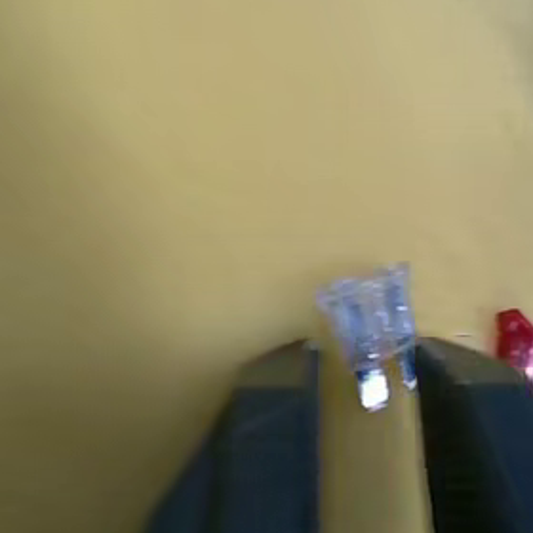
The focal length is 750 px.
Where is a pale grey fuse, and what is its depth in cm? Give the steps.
Position in the image: (368, 320)
Edges: (360, 276), (390, 392)
Apparent size = √((390 − 360)² + (392 − 276)²) = 120 px
True size ≈ 1.7 cm
Distance = focal length × true size ÷ apparent size = 750 × 1.7 ÷ 120 = 10.6 cm
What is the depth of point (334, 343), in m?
0.104
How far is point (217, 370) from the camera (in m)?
0.091
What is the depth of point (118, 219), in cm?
8.8
